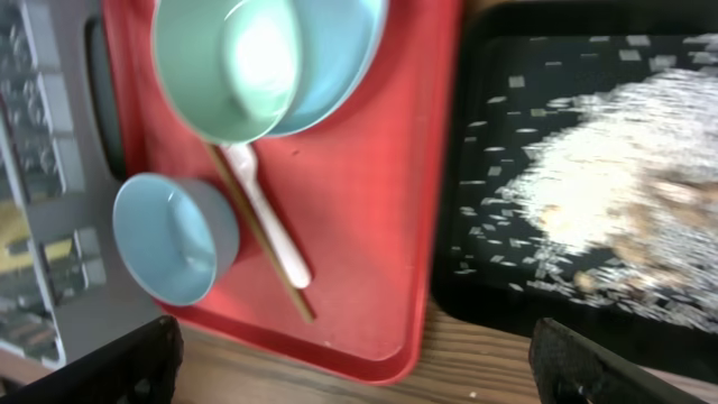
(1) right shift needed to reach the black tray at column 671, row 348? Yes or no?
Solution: yes
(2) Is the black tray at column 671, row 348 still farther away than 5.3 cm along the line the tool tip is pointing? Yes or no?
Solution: yes
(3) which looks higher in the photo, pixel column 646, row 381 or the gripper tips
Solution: the gripper tips
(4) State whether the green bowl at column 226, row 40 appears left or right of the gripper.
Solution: left
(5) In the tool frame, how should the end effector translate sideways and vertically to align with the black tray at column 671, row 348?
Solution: 18.6 cm right and 9.6 cm down
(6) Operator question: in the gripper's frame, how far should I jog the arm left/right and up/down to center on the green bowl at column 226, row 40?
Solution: 10.3 cm left and 6.8 cm up
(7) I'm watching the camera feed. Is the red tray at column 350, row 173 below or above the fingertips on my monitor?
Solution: above
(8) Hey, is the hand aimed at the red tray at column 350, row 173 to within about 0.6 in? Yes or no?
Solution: no
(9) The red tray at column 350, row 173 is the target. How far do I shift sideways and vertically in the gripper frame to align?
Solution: 0.5 cm left and 2.5 cm down
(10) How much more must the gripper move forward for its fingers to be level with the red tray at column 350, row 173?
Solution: 19.0 cm
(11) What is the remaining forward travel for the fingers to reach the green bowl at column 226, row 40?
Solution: 23.7 cm
